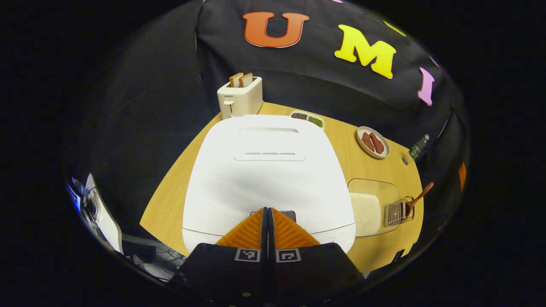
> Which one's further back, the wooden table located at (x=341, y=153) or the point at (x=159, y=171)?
I'd go with the point at (x=159, y=171).
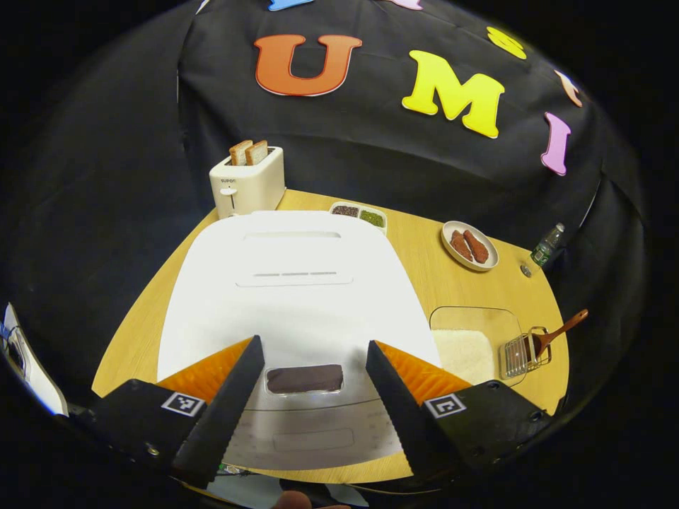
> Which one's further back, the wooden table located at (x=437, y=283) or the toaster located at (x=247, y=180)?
I'd go with the wooden table.
